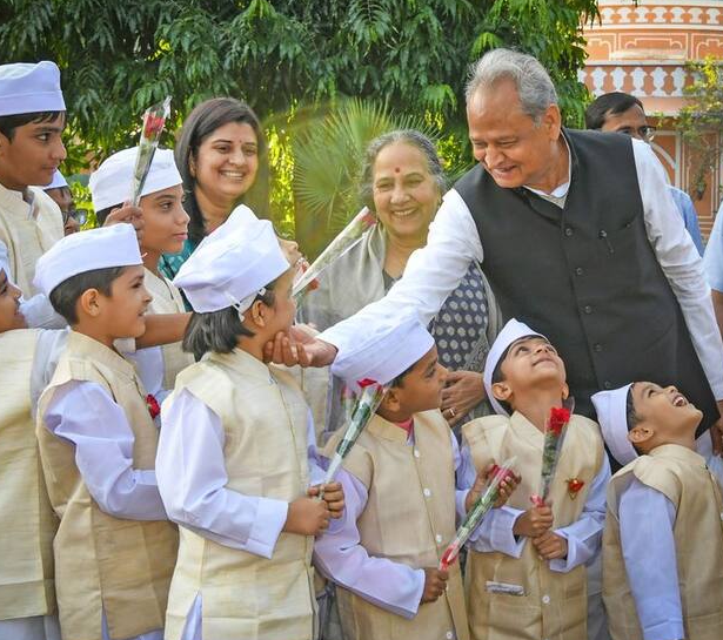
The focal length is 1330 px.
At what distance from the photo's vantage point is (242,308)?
11.9 feet

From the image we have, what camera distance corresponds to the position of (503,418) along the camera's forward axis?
435 cm

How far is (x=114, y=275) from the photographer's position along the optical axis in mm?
3859

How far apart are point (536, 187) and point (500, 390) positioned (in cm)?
68

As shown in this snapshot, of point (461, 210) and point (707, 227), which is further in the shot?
point (707, 227)

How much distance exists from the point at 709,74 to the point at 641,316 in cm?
2277

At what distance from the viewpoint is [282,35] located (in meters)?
9.77

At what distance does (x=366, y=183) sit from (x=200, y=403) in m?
1.81

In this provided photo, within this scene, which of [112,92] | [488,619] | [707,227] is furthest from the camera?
[707,227]

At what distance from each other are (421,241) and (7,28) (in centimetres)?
581

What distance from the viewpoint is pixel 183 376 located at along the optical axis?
3611 millimetres

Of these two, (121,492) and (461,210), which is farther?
(461,210)

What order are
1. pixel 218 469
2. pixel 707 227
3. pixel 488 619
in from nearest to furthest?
pixel 218 469
pixel 488 619
pixel 707 227

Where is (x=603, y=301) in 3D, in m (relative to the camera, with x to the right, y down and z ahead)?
(0.79, -0.06, 4.34)

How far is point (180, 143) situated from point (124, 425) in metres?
1.54

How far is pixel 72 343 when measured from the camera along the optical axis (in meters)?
3.82

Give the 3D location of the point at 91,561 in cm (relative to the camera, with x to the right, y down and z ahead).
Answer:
(-75, 68, 371)

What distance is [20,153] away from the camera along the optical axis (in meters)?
4.37

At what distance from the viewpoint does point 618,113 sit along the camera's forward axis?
21.5ft

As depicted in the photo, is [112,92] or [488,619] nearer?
[488,619]

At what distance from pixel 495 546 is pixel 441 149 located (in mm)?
6809

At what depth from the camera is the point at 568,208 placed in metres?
4.35

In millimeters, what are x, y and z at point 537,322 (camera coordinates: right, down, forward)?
(590, 8, 4457)
